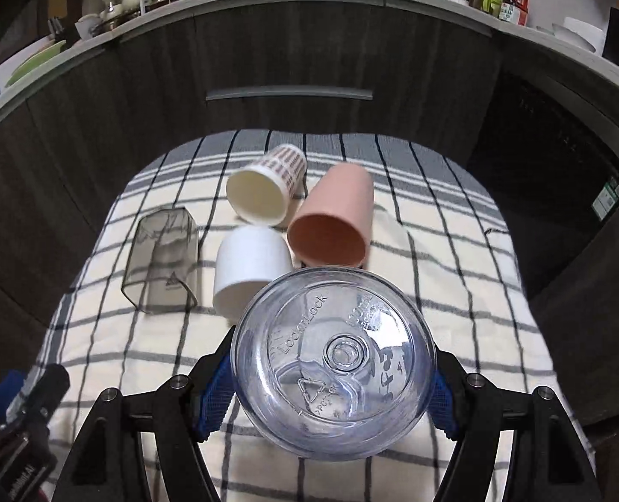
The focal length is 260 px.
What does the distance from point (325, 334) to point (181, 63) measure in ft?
3.35

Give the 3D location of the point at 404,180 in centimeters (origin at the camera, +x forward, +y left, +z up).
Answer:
(34.7, -13.3, 10.1)

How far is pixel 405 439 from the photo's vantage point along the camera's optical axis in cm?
15.6

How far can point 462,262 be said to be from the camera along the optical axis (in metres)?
0.26

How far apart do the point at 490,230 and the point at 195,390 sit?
360mm

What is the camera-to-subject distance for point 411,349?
7.7 cm

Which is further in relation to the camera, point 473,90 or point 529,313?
point 473,90

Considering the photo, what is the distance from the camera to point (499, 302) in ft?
0.74

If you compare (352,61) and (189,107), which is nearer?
(352,61)

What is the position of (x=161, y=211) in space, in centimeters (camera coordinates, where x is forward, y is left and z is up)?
(24.5, 15.6, 4.3)

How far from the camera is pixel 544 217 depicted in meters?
0.43

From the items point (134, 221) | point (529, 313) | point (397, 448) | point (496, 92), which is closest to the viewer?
point (397, 448)

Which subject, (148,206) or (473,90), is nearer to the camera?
(148,206)

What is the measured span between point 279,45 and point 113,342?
2.824ft

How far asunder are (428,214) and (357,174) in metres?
0.12

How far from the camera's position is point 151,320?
0.22 m

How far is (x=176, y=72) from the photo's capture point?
0.70 metres

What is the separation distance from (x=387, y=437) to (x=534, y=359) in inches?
9.57

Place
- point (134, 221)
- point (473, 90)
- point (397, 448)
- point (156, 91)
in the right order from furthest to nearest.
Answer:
point (156, 91)
point (473, 90)
point (134, 221)
point (397, 448)

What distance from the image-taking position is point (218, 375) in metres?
0.08

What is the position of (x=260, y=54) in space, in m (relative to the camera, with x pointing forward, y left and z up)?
(0.664, 0.170, 0.634)

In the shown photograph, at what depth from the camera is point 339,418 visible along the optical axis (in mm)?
67

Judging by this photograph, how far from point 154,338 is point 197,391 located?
0.607 feet
